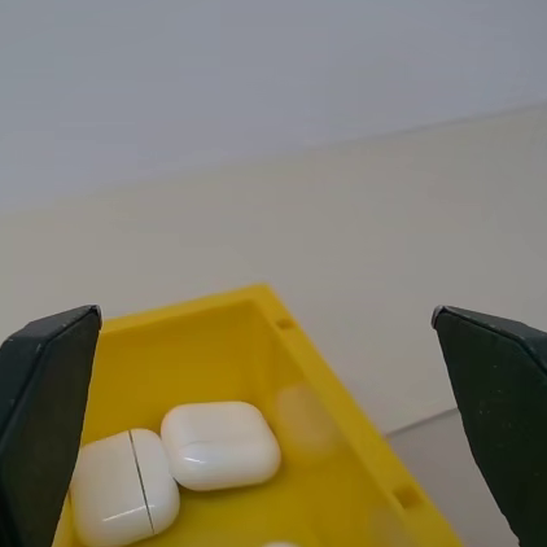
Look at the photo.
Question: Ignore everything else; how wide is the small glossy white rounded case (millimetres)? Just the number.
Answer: 46

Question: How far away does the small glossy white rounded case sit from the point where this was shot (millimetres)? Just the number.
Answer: 211

